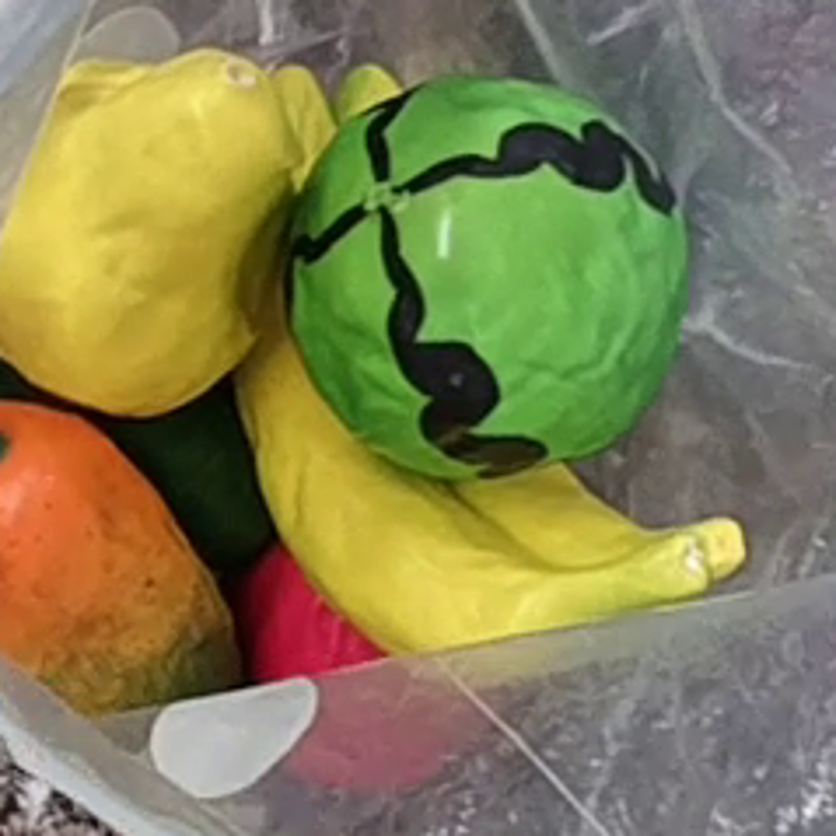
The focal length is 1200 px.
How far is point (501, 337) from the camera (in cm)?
20.0
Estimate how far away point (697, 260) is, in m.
0.219
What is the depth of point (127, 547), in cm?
22.7
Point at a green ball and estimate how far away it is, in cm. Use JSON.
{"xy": [487, 243], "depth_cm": 19.8}
